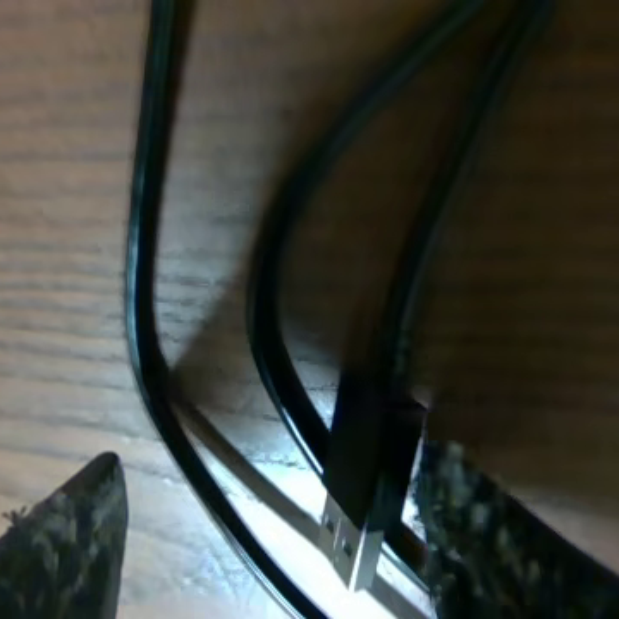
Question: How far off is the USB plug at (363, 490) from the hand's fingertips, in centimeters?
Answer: About 1.9 centimeters

